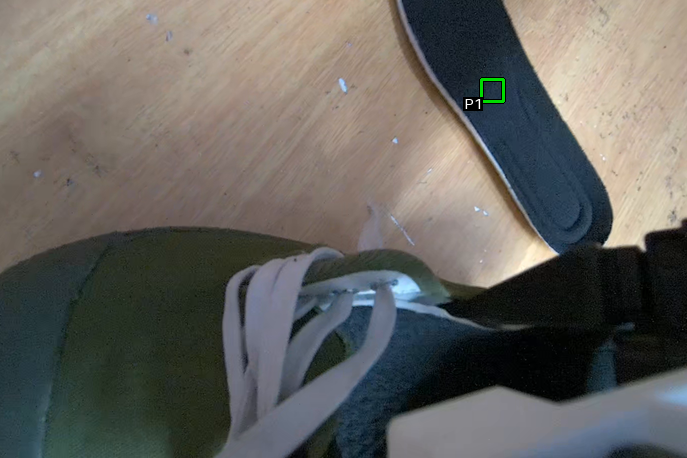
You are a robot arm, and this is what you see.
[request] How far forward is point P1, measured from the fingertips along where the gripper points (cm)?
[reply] 19.0 cm.
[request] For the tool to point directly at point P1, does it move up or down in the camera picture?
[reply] Up.
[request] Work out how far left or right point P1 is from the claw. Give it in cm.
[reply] 12.9 cm right.
